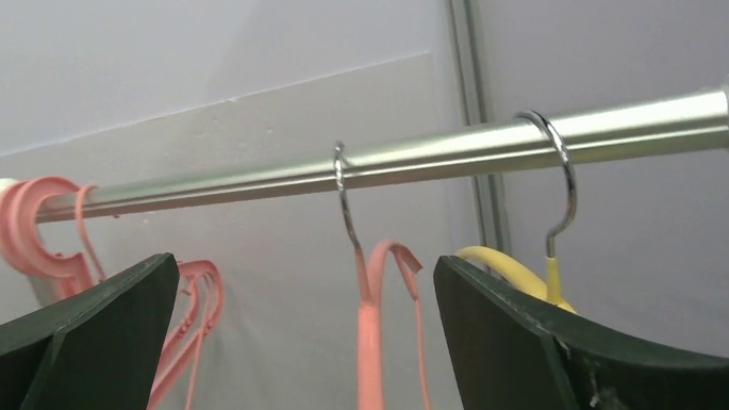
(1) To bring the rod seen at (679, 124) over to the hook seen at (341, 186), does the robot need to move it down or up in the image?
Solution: down
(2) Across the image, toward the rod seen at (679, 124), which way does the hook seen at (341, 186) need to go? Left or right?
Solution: right
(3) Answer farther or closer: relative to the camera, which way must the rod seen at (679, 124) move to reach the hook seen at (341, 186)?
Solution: farther
